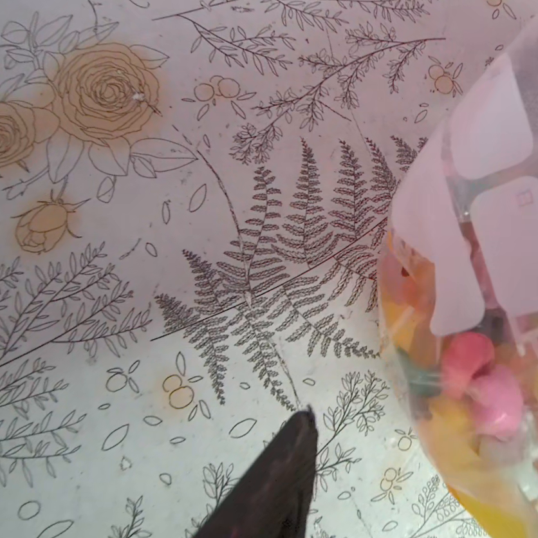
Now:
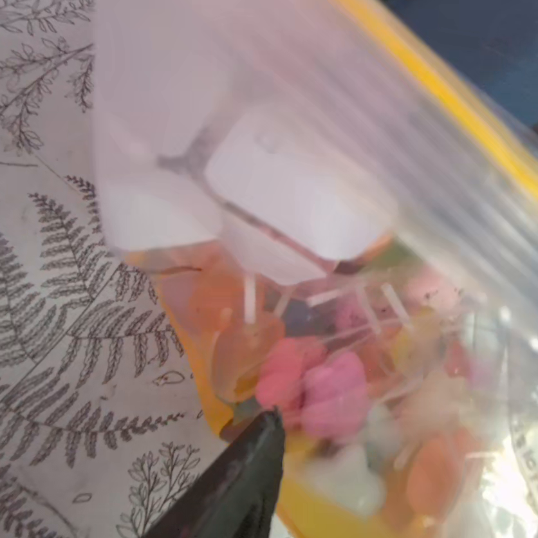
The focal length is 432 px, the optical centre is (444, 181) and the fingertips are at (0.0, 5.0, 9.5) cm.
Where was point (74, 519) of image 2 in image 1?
[300, 394]
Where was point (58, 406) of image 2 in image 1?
[314, 307]
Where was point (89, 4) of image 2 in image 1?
[418, 8]
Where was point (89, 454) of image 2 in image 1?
[322, 353]
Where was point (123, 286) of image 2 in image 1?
[378, 239]
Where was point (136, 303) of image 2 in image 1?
[381, 256]
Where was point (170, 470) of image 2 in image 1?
[366, 393]
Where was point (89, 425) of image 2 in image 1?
[328, 332]
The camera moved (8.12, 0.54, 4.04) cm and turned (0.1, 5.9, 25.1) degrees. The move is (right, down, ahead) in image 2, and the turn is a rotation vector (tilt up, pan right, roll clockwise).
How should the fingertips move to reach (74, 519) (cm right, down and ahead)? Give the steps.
Same point in image 1: (300, 394)
Lens distortion: small
Without the rotation = (300, 394) rotated by (-0.1, -5.9, -25.1) degrees = (359, 453)
Shift in x = 359 - 74 = 285 px
Pixels from centre = 359 - 444 = -85 px
Depth = (focal length * move right - pixels from centre * move ahead) / shift = (432 * 8.12 - (-85) * 4.04) / 285 = (3507.84 - (-343.4)) / 285 = 3851.24 / 285 = 13.5 cm
Right of the camera: about -11.6 cm
Down from the camera: about 9.9 cm
Offset = (right, down, depth) - fingertips = (-11.6, 9.9, 13.5) - (0.0, 5.0, 9.5) = (-11.6, 4.9, 4.0) cm
Between the fingers? no
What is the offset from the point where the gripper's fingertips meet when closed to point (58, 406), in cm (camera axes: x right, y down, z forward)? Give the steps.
Same point in image 1: (314, 307)
Lens distortion: small
Without the rotation = (314, 307) rotated by (-0.1, -5.9, -25.1) degrees = (334, 366)
Shift in x = 334 - 58 = 276 px
Pixels from centre = 334 - 444 = -110 px
Depth = (focal length * move right - pixels from centre * move ahead) / shift = (432 * 8.12 - (-110) * 4.04) / 276 = (3507.84 - (-444.4)) / 276 = 3952.24 / 276 = 14.3 cm
Right of the camera: about -12.8 cm
Down from the camera: about 7.0 cm
Offset = (right, down, depth) - fingertips = (-12.8, 7.0, 14.3) - (0.0, 5.0, 9.5) = (-12.8, 2.0, 4.8) cm
Between the fingers? no
